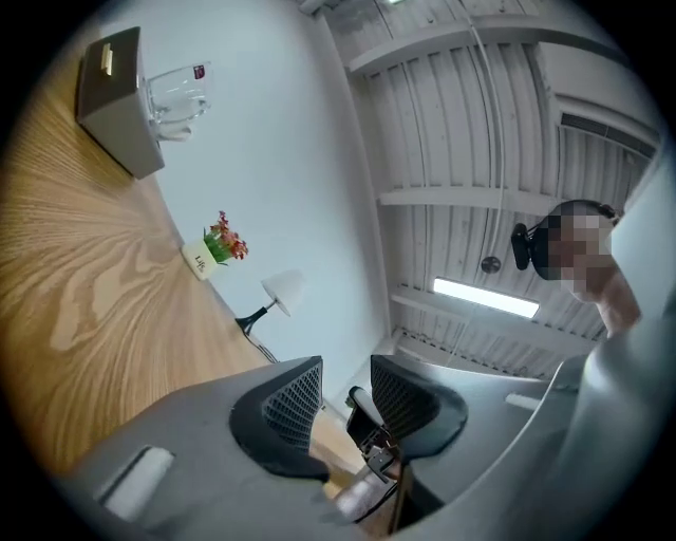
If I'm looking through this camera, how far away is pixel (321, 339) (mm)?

About 1871mm.

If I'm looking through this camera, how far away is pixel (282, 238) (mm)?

About 1282mm.

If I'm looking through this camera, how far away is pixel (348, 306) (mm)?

About 2099mm.

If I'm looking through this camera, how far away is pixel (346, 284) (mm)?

About 1992mm.

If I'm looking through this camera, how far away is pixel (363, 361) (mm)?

About 2833mm.

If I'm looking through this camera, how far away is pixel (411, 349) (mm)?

About 3262mm.

